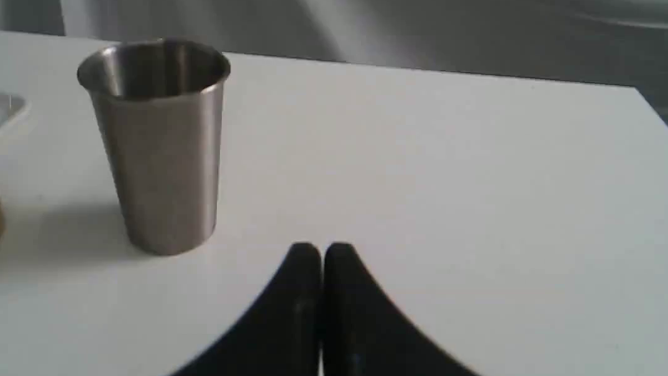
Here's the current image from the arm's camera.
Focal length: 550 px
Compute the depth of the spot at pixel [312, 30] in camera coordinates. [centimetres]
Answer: The depth is 115.9 centimetres.
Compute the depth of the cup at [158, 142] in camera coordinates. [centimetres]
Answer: The depth is 32.0 centimetres.
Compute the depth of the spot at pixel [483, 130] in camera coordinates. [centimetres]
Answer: The depth is 57.7 centimetres.
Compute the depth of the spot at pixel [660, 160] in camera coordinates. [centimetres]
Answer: The depth is 56.0 centimetres.
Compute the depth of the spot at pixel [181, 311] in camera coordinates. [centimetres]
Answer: The depth is 33.9 centimetres.
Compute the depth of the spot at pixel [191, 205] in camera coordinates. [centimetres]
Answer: The depth is 36.2 centimetres.
